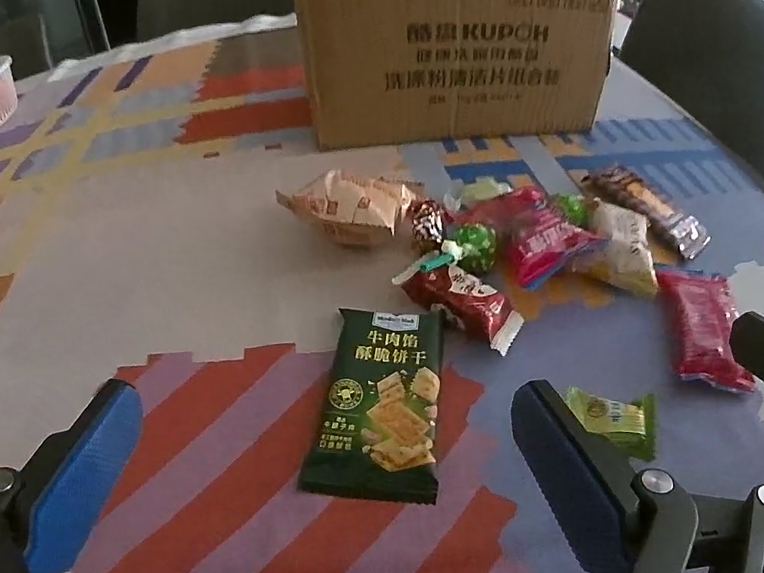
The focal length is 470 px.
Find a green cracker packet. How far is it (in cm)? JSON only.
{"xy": [375, 444], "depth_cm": 16.6}
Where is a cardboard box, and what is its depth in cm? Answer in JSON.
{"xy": [429, 33], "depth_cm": 27.1}
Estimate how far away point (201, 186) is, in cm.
32.3
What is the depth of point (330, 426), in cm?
17.4
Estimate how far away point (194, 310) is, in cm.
23.8
